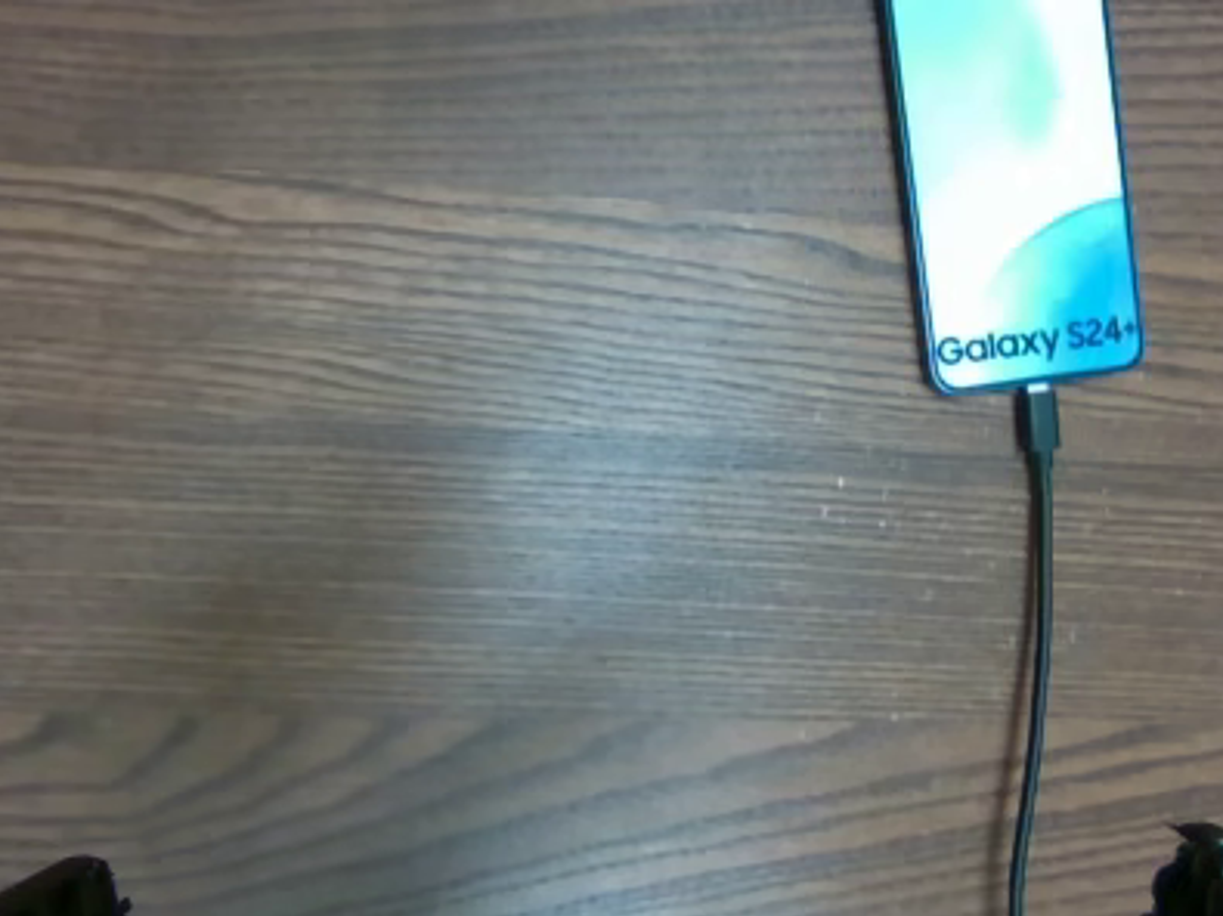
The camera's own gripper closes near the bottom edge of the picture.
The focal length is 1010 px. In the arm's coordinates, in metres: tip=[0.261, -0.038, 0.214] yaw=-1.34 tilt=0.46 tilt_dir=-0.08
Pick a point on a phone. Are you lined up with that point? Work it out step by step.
Phone: pixel (1001, 72)
Going straight down, the gripper lands at: (498, 647)
Offset right in the picture ≈ 0.160 m
Offset up in the picture ≈ 0.187 m
Picture right, in the arm's axes = (cos(yaw), sin(yaw)) = (cos(-1.34), sin(-1.34)) = (0.229, -0.973)
Picture up, in the arm's axes = (-sin(yaw), cos(yaw)) = (0.973, 0.229)
Move = offset right * picture right + offset up * picture up = 0.160 * (0.229, -0.973) + 0.187 * (0.973, 0.229) = (0.219, -0.113) m
New position = tip + move = (0.261, -0.038) + (0.219, -0.113) = (0.480, -0.151) m
Distance to move = sqrt(0.219^2 + (-0.113)^2) = 0.246 m
Lined up (within 0.02 m)? 0.246 >= 0.02, so no
